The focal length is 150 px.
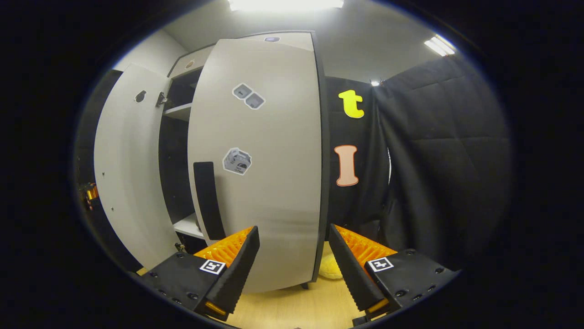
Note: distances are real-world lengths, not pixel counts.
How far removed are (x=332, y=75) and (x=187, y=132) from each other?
45.21 inches

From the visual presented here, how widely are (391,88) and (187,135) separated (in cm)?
132.3

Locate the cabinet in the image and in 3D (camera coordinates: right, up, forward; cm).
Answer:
(178, 151), at (-43.8, 7.3, 42.9)

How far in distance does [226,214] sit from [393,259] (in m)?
0.311

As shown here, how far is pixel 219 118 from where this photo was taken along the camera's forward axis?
0.856 feet

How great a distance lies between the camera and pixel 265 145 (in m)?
0.275

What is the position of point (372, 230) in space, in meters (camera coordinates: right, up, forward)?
(0.597, -0.530, 0.889)

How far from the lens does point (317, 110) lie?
27.7 centimetres

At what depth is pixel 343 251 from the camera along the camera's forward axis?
0.314ft

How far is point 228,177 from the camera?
0.274m

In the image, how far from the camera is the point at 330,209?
0.945m

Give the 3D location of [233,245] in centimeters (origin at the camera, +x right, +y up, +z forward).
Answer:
(-5.1, -7.5, 10.2)

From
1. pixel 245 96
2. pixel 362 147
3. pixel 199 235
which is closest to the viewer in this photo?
pixel 245 96

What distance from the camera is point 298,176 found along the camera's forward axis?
0.942 ft

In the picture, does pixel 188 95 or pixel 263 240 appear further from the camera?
pixel 188 95

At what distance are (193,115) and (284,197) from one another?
11.51 inches

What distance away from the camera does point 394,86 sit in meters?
0.709

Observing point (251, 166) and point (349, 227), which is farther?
point (349, 227)
